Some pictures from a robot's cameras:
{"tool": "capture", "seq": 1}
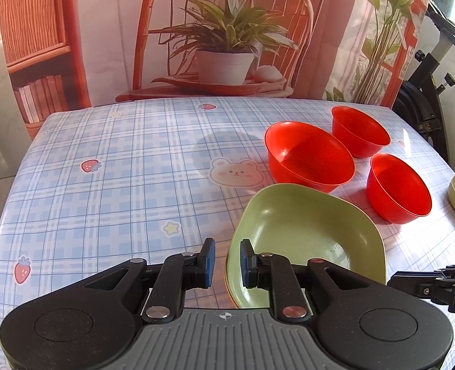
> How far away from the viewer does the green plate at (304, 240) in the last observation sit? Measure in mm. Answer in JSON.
{"estimate_mm": 202}
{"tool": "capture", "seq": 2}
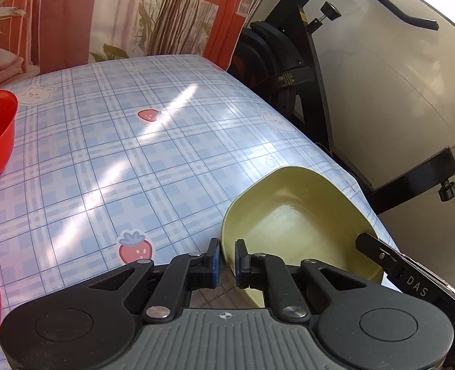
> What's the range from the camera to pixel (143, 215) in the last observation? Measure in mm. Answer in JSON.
{"estimate_mm": 168}
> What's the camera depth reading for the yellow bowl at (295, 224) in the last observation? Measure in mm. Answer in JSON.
{"estimate_mm": 198}
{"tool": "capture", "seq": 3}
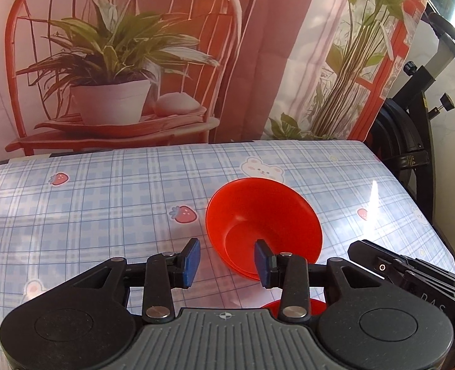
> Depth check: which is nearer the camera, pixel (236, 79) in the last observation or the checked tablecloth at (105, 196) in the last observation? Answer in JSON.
{"estimate": "checked tablecloth at (105, 196) in the last observation"}
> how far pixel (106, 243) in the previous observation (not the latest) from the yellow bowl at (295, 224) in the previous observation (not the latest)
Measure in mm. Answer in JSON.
{"estimate_mm": 156}
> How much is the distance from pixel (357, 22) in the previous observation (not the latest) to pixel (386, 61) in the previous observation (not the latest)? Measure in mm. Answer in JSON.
{"estimate_mm": 181}
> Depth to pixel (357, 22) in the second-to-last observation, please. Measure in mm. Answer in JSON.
{"estimate_mm": 575}
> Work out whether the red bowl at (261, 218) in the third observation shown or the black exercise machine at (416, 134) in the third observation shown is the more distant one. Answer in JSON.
{"estimate": "black exercise machine"}
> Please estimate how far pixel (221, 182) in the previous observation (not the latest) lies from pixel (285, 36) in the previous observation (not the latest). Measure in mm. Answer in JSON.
{"estimate_mm": 556}
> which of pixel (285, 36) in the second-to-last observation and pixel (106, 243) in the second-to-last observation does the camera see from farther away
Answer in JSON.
{"estimate": "pixel (285, 36) in the second-to-last observation"}
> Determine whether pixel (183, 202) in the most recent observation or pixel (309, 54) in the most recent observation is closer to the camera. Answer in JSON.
{"estimate": "pixel (183, 202) in the most recent observation"}
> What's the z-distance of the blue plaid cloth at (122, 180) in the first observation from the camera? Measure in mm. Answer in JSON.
{"estimate_mm": 253}
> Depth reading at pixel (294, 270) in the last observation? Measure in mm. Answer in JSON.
{"estimate_mm": 85}
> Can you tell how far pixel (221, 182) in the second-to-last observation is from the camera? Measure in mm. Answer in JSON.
{"estimate_mm": 216}
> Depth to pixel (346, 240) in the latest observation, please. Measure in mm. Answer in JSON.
{"estimate_mm": 276}
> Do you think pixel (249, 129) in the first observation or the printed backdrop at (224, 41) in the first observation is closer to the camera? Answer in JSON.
{"estimate": "pixel (249, 129) in the first observation"}
